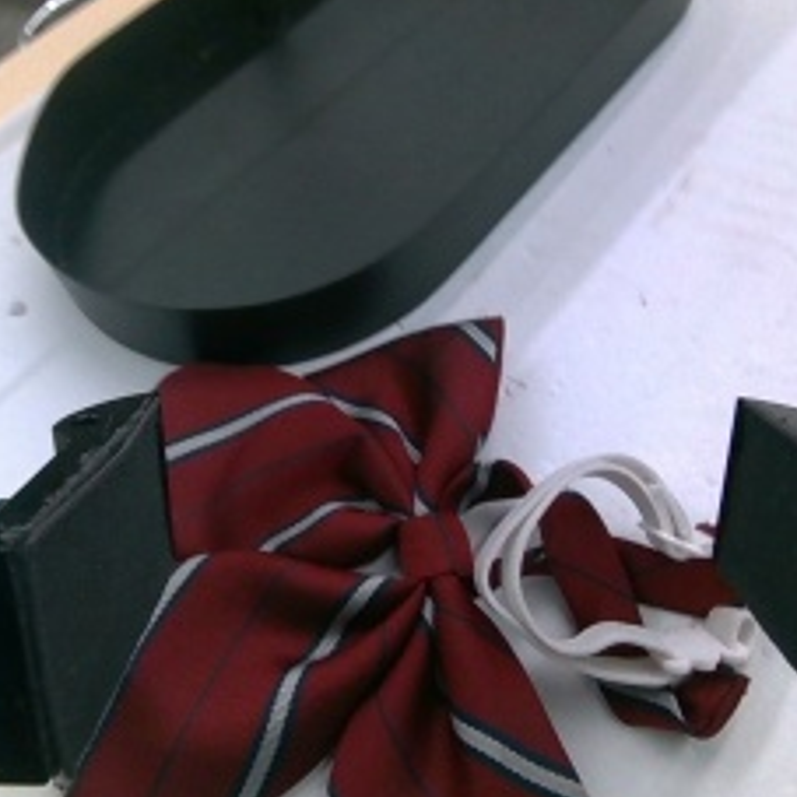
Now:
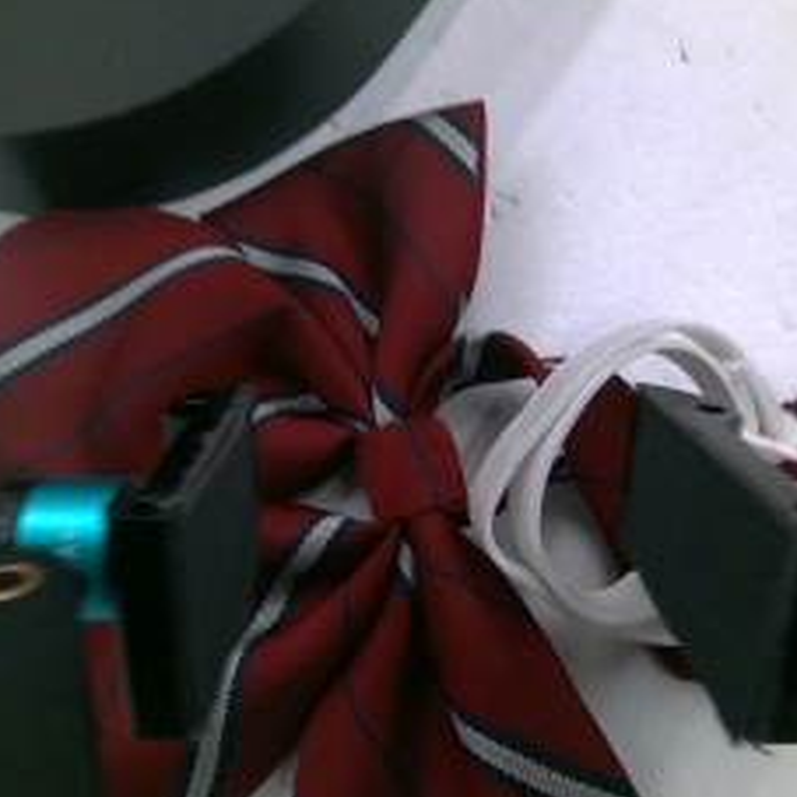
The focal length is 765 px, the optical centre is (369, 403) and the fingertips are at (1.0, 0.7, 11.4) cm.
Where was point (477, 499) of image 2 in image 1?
[480, 564]
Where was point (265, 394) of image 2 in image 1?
[338, 494]
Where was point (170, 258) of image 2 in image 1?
[281, 398]
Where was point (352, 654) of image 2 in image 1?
[384, 677]
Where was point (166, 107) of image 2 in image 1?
[295, 302]
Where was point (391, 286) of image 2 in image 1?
[431, 429]
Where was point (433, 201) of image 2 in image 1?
[465, 377]
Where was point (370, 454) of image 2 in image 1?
[407, 535]
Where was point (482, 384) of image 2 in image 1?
[492, 500]
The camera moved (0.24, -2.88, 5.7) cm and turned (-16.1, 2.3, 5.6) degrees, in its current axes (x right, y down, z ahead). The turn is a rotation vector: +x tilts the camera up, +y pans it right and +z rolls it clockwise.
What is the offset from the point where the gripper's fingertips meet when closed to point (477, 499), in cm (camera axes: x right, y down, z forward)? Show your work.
Same point in image 1: (480, 564)
Lens distortion: small
With the camera's turn undone = (480, 564) rotated by (16.1, -2.3, -5.6) degrees = (451, 337)
Disparity in y = 337 - 499 = -162 px
Pixels from centre = 337 - 403 = -66 px
Depth = (focal length * move down - pixels from centre * move ahead) / disparity = (765 * (-2.88) - (-66) * 5.7) / (-162) = (-2203.2 - (-376.2)) / (-162) = -1827 / (-162) = 11.3 cm
Right of the camera = (x - centre x) * depth / focal length = (477 - 369) * 11.3 / 765 = 1.6 cm
Down from the camera = (y - centre y) * depth / focal length = (499 - 403) * 11.3 / 765 = 1.4 cm
From the fingertips = (right, down, depth) - fingertips = (1.6, 1.4, 11.3) - (1.0, 0.7, 11.4) = (0.6, 0.7, -0.1) cm
Between the fingers? yes
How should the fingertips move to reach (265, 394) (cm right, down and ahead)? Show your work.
Same point in image 1: (338, 494)
Lens distortion: small
With the camera's turn undone = (338, 494) rotated by (16.1, -2.3, -5.6) degrees = (305, 282)
Disparity in y = 282 - 394 = -112 px
Pixels from centre = 282 - 403 = -121 px
Depth = (focal length * move down - pixels from centre * move ahead) / disparity = (765 * (-2.88) - (-121) * 5.7) / (-112) = (-2203.2 - (-689.7)) / (-112) = -1513.5 / (-112) = 13.5 cm
Right of the camera = (x - centre x) * depth / focal length = (265 - 369) * 13.5 / 765 = -1.8 cm
Down from the camera = (y - centre y) * depth / focal length = (394 - 403) * 13.5 / 765 = -0.2 cm
From the fingertips = (right, down, depth) - fingertips = (-1.8, -0.2, 13.5) - (1.0, 0.7, 11.4) = (-2.8, -0.9, 2.1) cm
Between the fingers? no
